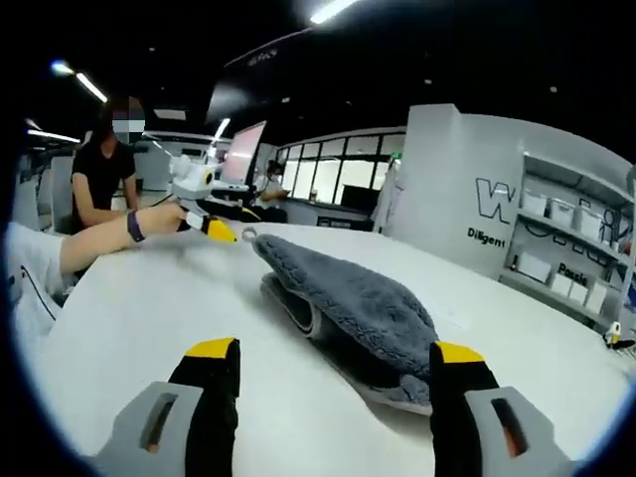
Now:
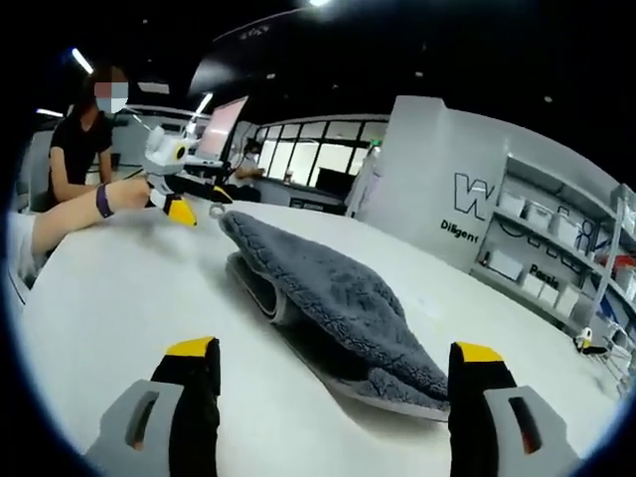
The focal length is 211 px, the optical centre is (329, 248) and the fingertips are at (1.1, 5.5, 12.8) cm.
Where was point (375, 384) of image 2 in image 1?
[406, 390]
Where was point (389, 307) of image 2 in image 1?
[418, 318]
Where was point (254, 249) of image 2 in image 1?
[288, 270]
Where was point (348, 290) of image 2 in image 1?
[378, 304]
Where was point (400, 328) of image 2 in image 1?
[429, 337]
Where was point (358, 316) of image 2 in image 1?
[388, 327]
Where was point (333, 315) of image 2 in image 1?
[365, 327]
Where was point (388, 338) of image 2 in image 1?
[417, 346]
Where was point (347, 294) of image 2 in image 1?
[377, 308]
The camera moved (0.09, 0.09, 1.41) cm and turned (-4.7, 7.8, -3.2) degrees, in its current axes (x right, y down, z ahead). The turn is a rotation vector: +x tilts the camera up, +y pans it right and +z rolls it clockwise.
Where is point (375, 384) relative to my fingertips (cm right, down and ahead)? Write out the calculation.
Match in image 1: (406, 390)
Lens distortion: too large to triangulate
Estimated depth ≈ 13.0 cm
Right of the camera ≈ 3.4 cm
Down from the camera ≈ 10.1 cm
Offset = (right, down, depth) − fingertips = (3.4, 10.1, 13.0) − (1.1, 5.5, 12.8) = (2.3, 4.6, 0.2) cm
Between the fingers? no
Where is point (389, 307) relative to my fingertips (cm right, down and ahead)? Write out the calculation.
Match in image 1: (418, 318)
Lens distortion: small
Corrected for the turn = (418, 318) rotated by (4.7, -7.8, 3.2) degrees = (381, 300)
Disparity in x = 381 − 389 = -8 px, too small to triangulate
Estimated depth ≈ 19.7 cm
Right of the camera ≈ 5.9 cm
Down from the camera ≈ 5.9 cm
Offset = (right, down, depth) − fingertips = (5.9, 5.9, 19.7) − (1.1, 5.5, 12.8) = (4.8, 0.4, 6.9) cm
Between the fingers? no
